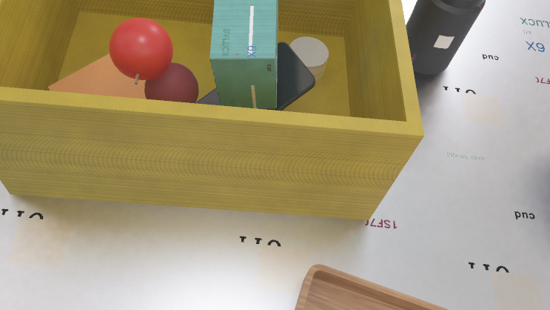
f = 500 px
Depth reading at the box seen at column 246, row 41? 0.484 m.
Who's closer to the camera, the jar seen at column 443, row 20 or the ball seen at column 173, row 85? The ball.
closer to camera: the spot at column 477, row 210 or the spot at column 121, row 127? The spot at column 121, row 127.
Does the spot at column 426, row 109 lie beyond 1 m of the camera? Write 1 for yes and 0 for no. 0
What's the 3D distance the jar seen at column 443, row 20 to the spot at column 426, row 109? 0.117 m.
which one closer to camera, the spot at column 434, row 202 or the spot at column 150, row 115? The spot at column 150, row 115.
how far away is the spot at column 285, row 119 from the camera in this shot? 0.429 m.
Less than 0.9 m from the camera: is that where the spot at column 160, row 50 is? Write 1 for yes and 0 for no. 1
